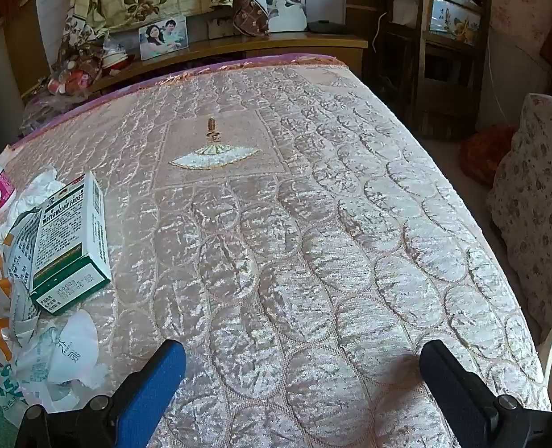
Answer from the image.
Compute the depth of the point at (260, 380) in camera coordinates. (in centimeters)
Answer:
around 9.7 centimeters
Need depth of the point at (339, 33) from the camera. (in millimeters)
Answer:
around 1152 millimeters
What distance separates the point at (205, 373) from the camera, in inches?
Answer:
around 4.0 inches
